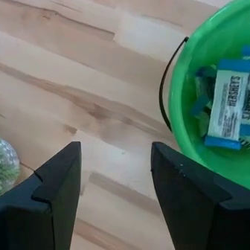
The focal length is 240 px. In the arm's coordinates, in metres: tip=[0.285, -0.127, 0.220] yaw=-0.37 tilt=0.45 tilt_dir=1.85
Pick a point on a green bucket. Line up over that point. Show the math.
Green bucket: at (249, 94)
Where the gripper would land: (155, 128)
Error right in the image: about 0.097 m
Error up in the image: about 0.040 m
Image right, in the arm's axes = (cos(yaw), sin(yaw)) = (cos(-0.37), sin(-0.37)) = (0.932, -0.362)
Image up, in the arm's axes = (-sin(yaw), cos(yaw)) = (0.362, 0.932)
Move = error right * image right + error up * image up = 0.097 * (0.932, -0.362) + 0.040 * (0.362, 0.932) = (0.105, 0.002) m
Goal = tip + move = (0.285, -0.127) + (0.105, 0.002) = (0.390, -0.125) m
Distance to move = sqrt(0.105^2 + 0.002^2) = 0.105 m
Lined up to begin with (within 0.02 m)? 0.105 >= 0.02, so no
